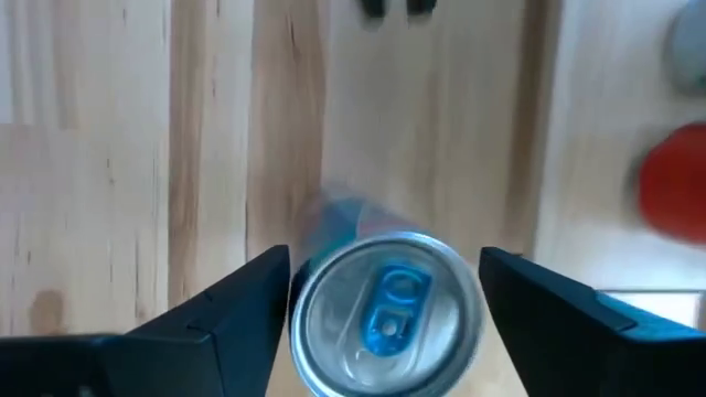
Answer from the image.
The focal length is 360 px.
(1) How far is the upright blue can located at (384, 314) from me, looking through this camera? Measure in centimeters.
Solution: 9.8cm, roughly.
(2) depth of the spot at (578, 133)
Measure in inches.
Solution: Approximately 7.6in.
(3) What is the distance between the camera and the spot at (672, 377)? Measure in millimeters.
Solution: It's about 49mm away.
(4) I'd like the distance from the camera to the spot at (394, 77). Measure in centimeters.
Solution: Depth: 21.9cm.
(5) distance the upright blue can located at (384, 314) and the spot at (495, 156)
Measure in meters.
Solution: Straight line: 0.170m.
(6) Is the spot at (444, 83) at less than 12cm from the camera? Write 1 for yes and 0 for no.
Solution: 0
